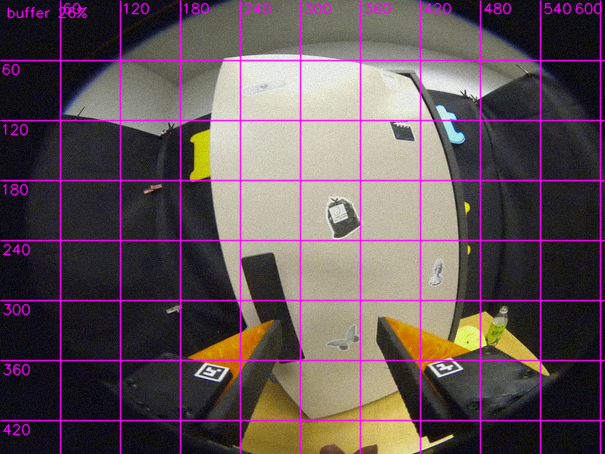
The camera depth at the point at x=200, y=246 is 88.4 cm.
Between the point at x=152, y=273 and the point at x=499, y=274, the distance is 182.2 cm.
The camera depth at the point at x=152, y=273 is 77.0 cm.
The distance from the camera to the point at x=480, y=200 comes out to 74.1 cm.
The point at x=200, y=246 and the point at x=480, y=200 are 139.5 cm apart.
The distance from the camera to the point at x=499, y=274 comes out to 72.9 cm.
